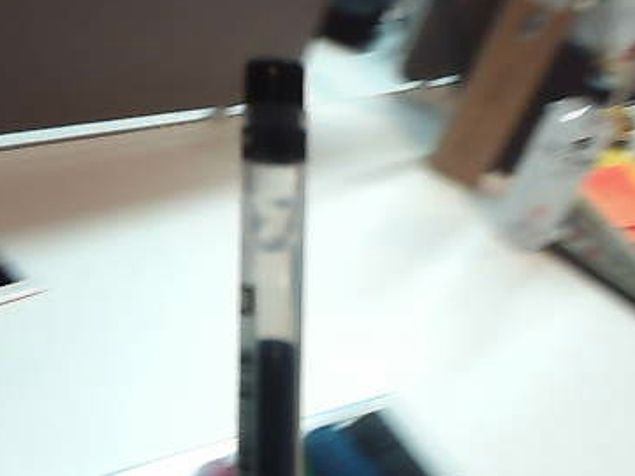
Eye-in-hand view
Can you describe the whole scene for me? A clear, upright tube with a black top and dark contents lower down is in front of a white surface. Behind it is a dark brownish panel, with a brown slanted object and some blurry clutter, including a bit of orange, on the right. Some dark and blue objects show at the bottom edge, and the picture is quite blurred.
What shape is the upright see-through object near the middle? Long, thin and cylindrical
What's the depth to the point at column 271, row 341? 8.8 cm
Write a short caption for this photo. A clear pen-like tube with a black top stands out against a bright white surface in a blurry close-up.
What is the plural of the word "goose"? Geese
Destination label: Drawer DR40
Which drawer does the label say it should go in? Drawer DR40
